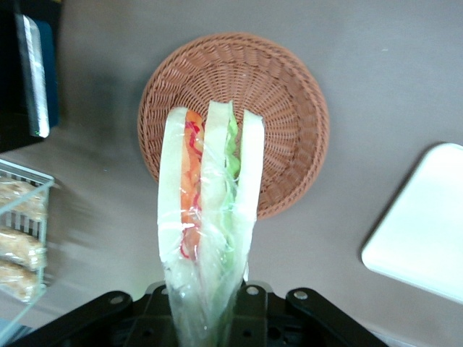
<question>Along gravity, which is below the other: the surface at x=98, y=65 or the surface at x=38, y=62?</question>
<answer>The surface at x=98, y=65.</answer>
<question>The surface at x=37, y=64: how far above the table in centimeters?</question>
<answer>10.6 cm.</answer>
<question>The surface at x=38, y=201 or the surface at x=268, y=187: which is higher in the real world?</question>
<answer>The surface at x=38, y=201.</answer>
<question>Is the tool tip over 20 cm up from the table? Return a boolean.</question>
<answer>True.</answer>
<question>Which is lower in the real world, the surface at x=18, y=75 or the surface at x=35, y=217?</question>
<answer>The surface at x=35, y=217.</answer>
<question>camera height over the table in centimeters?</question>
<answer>46.7 cm.</answer>
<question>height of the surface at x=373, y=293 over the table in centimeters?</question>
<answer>0.0 cm.</answer>
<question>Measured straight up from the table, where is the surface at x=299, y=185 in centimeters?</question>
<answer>5.0 cm.</answer>
